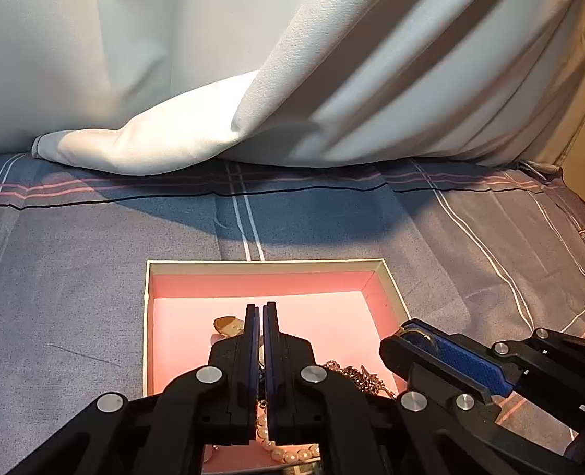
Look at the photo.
Can you tell how far the spot at pixel (x=257, y=168) is from the camera, in centimetres? Just the number.
=> 38.3
Can you tell how far the spot at pixel (x=480, y=87) is from the camera, in centimetres? Just the number.
=> 29.3
Can you tell how far the spot at pixel (x=222, y=458) is from the camera, in centimetres? Just the number.
=> 17.3
Can you tell how far the spot at pixel (x=177, y=289) is from the camera, in centimetres? Just the number.
=> 24.1
Can you tell how far the spot at pixel (x=236, y=299) is from the camera, in centimetres? Just the number.
=> 26.3
Can you tell how far the spot at pixel (x=506, y=55) is from the camera, in centimetres? Just the number.
=> 25.9
Taking depth into account, what's the distance between the spot at pixel (x=257, y=168) and the spot at pixel (x=177, y=289), in centimetres? Just the number.
=> 19.6
